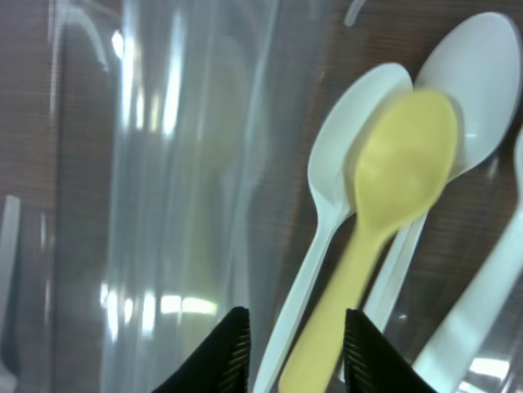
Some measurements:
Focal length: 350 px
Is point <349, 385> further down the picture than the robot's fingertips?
yes

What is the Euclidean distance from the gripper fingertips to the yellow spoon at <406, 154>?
3 inches

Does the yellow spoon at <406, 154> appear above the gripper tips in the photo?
yes

